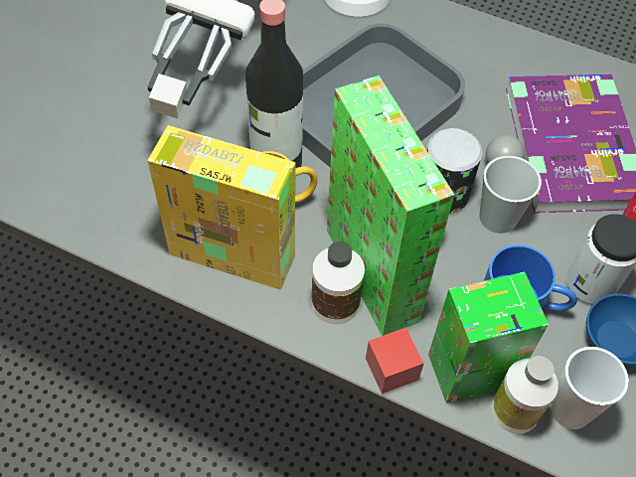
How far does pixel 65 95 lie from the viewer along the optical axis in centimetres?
133.0

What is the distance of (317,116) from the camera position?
131.5 centimetres

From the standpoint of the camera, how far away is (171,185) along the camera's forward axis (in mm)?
1027

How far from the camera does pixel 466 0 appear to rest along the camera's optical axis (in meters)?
2.342

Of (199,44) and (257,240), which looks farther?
(199,44)

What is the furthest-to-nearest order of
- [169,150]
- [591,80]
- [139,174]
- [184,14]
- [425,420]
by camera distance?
1. [591,80]
2. [139,174]
3. [184,14]
4. [425,420]
5. [169,150]

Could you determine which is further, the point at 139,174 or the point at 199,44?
the point at 199,44

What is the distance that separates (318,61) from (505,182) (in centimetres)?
35.3

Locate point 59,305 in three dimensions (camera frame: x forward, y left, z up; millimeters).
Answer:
(1808, 549, -142)

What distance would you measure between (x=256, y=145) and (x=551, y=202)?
424 millimetres

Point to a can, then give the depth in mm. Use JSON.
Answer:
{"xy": [456, 162], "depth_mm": 1138}

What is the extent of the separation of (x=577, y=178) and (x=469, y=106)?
0.211 meters

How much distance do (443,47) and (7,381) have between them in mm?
1072

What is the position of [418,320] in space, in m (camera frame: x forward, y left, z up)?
(1.124, -0.133, -0.108)

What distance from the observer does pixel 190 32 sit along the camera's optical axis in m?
1.411

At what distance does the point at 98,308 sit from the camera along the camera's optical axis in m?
1.806

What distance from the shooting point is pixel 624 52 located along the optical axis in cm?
225.0

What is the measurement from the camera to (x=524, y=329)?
3.063ft
